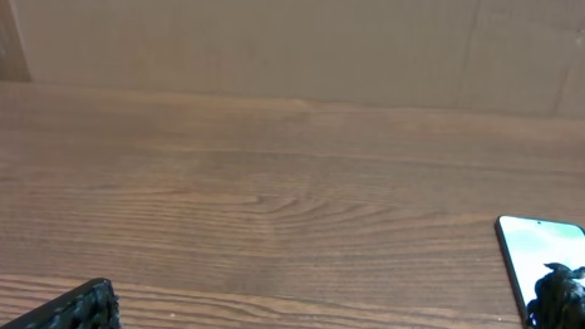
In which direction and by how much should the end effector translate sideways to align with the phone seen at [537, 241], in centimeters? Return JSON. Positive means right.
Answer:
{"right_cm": 19}
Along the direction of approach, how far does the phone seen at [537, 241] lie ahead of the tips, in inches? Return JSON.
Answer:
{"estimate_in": 8}
